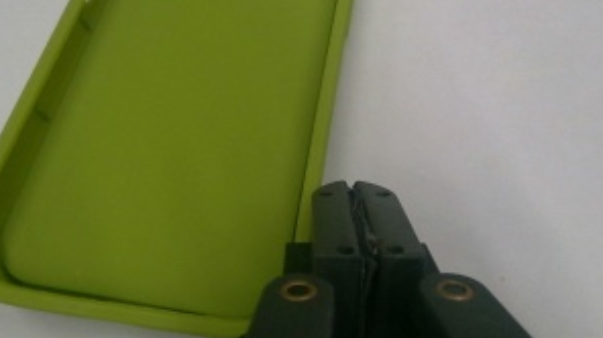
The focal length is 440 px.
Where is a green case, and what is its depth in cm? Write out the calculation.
Pixel: (135, 208)
Endpoints: (21, 97), (325, 151)
Size in pixels = √((325 - 21)² + (151 - 97)²) = 309 px
Real size ≈ 7.9 cm
Depth = focal length · real size / size in pixels = 440 · 7.9 / 309 = 11.2 cm
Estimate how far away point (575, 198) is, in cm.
12.4
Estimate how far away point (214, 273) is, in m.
0.10
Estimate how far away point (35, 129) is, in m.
0.11
